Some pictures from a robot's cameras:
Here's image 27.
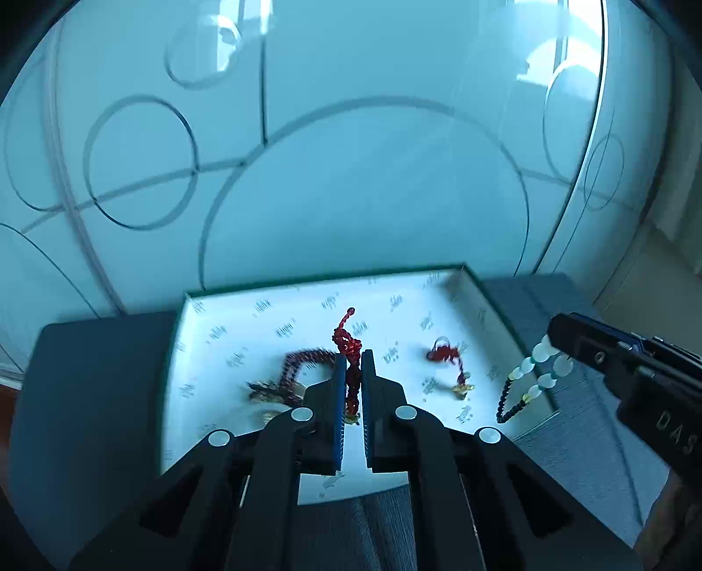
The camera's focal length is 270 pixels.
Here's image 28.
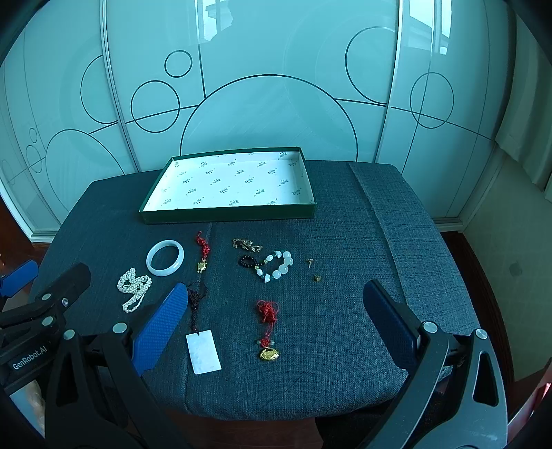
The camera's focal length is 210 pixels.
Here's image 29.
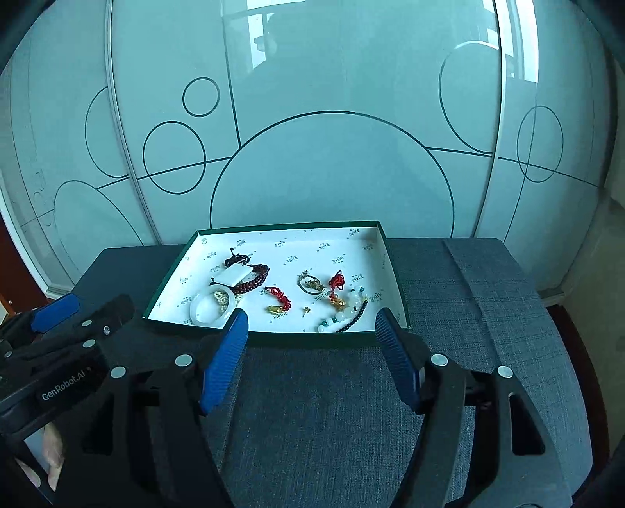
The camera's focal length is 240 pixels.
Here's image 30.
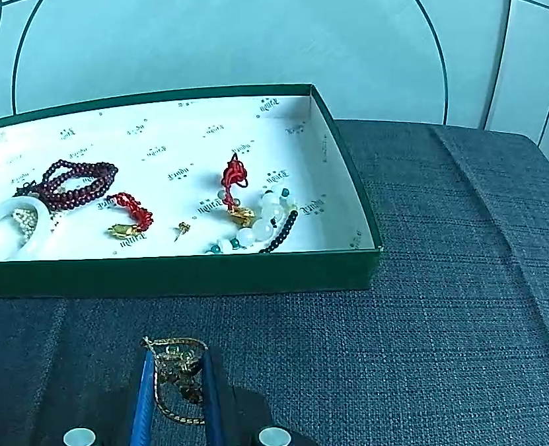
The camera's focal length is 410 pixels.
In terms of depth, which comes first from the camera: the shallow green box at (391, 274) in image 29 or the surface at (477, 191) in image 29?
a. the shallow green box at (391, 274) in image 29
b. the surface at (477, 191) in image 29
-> a
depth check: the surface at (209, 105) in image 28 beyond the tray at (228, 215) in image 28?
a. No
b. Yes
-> b
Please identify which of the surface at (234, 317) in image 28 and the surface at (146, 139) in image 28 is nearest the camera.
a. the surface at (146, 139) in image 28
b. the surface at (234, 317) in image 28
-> b
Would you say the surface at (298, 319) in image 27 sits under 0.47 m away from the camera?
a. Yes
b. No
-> a
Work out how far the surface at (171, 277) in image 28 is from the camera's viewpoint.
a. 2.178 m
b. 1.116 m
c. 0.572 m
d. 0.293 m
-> d
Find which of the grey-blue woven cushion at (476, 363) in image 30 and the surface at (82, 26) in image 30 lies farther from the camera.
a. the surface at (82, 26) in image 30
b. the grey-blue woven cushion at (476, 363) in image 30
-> a
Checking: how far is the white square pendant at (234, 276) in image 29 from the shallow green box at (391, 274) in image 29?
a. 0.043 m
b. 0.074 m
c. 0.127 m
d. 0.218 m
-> d
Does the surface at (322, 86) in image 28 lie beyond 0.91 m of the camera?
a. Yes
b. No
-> b
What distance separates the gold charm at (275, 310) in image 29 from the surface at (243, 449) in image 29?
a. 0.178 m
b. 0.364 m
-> a
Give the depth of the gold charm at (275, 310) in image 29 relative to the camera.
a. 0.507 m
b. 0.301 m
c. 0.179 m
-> b
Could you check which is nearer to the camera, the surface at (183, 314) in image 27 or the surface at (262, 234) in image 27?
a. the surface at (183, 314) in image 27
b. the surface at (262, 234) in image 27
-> a
